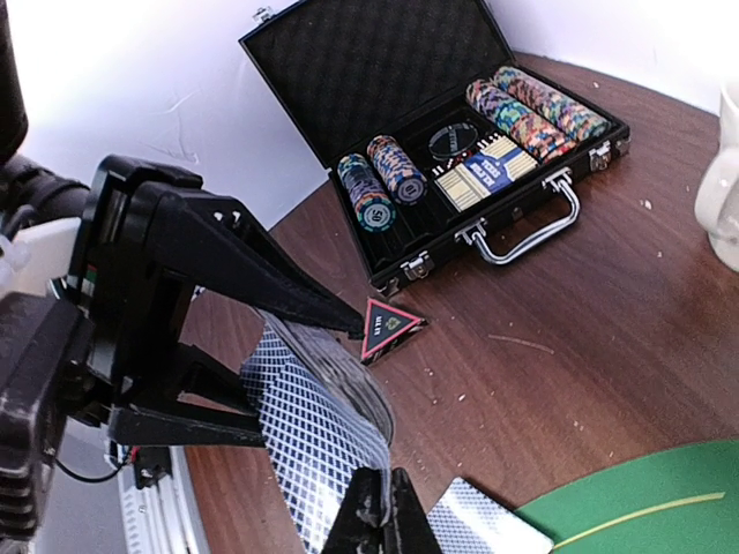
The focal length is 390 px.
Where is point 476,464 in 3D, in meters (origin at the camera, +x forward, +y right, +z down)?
(0.249, 0.072, 0.135)

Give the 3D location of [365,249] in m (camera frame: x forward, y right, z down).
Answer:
(0.381, -0.009, -0.023)

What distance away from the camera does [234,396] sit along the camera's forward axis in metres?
0.16

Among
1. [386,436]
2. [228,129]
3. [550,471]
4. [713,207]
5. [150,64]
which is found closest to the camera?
[386,436]

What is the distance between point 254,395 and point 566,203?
1.026ft

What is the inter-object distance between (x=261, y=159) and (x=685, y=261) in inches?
21.21

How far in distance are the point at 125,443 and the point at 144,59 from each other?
490 millimetres

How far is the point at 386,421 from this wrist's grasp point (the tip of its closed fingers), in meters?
0.02

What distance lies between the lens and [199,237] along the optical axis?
0.11m

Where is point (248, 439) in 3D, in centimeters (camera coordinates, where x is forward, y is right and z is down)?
(13.3, -4.7, 6.2)

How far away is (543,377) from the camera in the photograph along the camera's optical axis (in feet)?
0.86

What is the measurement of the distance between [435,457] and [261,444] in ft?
0.56

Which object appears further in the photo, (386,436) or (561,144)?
(561,144)

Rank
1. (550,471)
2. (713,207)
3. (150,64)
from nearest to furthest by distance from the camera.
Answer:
(713,207)
(550,471)
(150,64)

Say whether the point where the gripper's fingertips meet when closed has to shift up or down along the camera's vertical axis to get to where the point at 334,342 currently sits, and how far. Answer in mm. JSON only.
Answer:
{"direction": "up", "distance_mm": 33}

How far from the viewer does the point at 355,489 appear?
7.8 centimetres

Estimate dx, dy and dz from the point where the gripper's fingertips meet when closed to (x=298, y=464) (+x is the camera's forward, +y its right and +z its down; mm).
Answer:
(17, -25, 4)

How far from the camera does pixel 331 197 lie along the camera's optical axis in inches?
20.05

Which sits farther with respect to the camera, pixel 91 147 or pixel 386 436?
pixel 91 147

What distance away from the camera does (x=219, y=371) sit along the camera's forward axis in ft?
0.54

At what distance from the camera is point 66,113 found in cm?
38.4

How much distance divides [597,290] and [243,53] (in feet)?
1.65

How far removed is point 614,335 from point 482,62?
38.3 centimetres

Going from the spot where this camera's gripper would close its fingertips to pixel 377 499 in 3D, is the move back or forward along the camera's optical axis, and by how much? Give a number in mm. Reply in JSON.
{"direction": "back", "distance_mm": 17}

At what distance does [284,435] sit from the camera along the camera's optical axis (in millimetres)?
120

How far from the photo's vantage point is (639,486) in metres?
0.18
